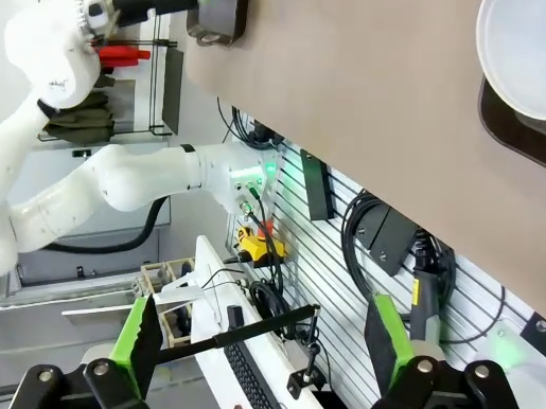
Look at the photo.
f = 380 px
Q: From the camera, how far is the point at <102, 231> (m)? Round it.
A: 4.71 m, roughly.
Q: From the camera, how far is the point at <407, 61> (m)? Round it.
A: 0.36 m, roughly.
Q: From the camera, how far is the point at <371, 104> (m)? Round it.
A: 0.42 m, roughly.
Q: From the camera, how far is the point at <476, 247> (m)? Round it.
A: 0.32 m, roughly.
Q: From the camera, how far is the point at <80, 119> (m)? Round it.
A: 3.87 m, roughly.
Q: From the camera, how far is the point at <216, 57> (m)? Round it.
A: 0.76 m, roughly.
